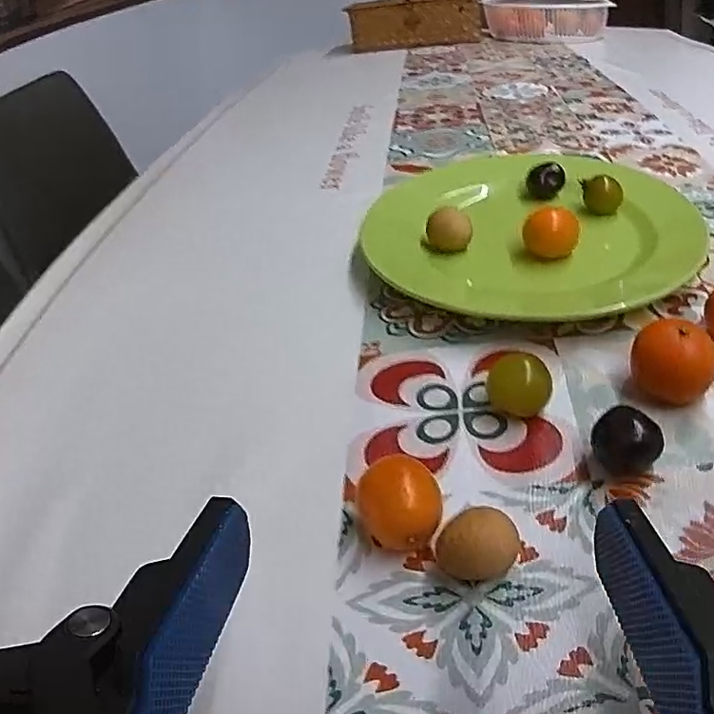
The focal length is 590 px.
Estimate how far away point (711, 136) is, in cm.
52.6
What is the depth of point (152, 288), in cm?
39.1
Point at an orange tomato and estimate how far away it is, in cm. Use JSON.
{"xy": [673, 357], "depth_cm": 23.6}
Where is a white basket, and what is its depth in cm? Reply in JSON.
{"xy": [520, 19], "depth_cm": 98.0}
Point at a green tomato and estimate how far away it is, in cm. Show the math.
Location: (520, 383)
Edge pixels: (488, 374), (550, 395)
Apparent span = sqrt((550 - 488)**2 + (395 - 374)**2) = 65 px
Real span ~ 2.8 cm
Depth = focal length * real span / apparent span = 590 * 2.8 / 65 = 25.4 cm
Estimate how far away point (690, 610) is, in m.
0.078
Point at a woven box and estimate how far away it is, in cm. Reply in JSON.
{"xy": [414, 19], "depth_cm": 100.0}
